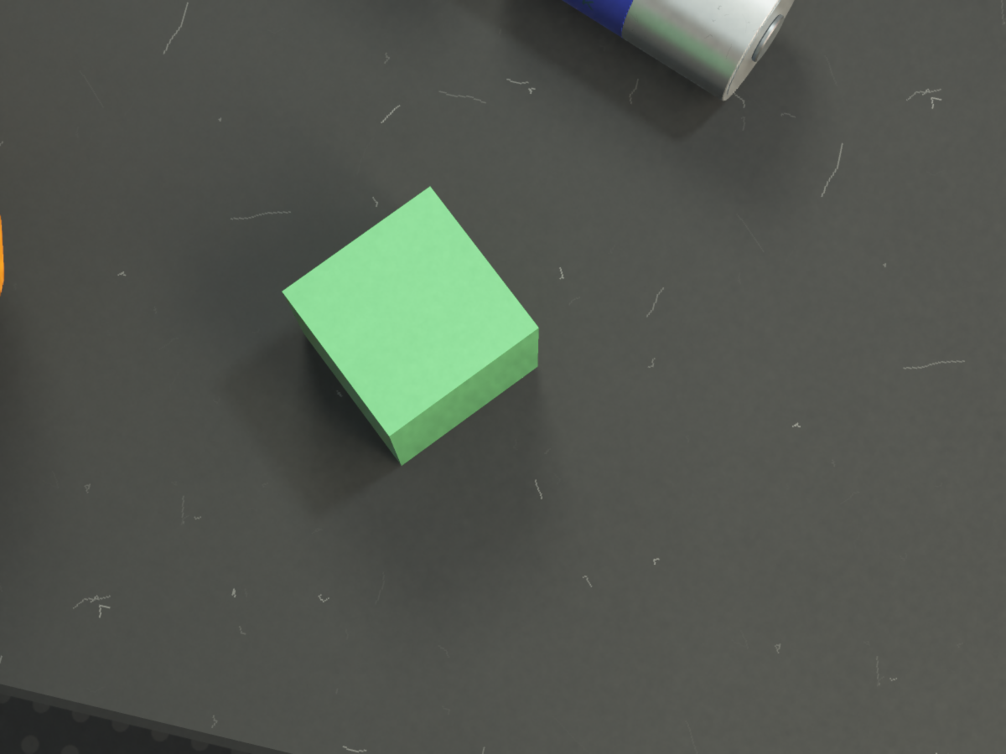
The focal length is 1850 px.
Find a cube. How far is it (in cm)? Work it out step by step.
Position in the image: (415, 325)
Endpoints: (339, 380), (492, 268)
Apparent span = sqrt((492 - 339)^2 + (380 - 268)^2) = 190 px
Physical span ≈ 3.8 cm
Depth = focal length * physical span / apparent span = 1850 * 3.8 / 190 = 37.0 cm
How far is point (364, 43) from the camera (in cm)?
42.0
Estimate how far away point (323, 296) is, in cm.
37.0
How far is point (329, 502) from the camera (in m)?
0.399
